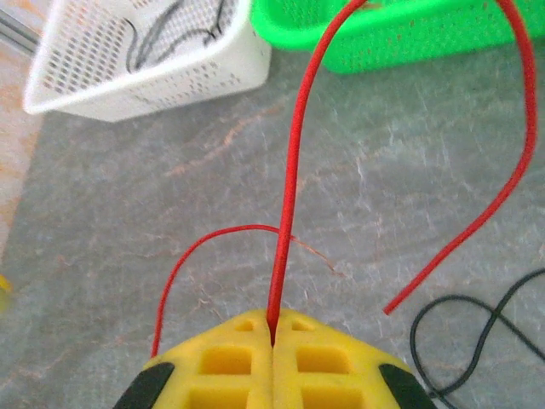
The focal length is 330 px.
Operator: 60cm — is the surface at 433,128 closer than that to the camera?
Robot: yes
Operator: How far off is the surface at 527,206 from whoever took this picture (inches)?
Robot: 9.1in
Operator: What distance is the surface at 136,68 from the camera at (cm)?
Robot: 49.7cm
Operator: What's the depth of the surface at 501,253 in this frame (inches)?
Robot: 9.1in
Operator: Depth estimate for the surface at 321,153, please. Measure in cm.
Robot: 31.9cm
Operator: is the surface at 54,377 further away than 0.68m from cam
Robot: no
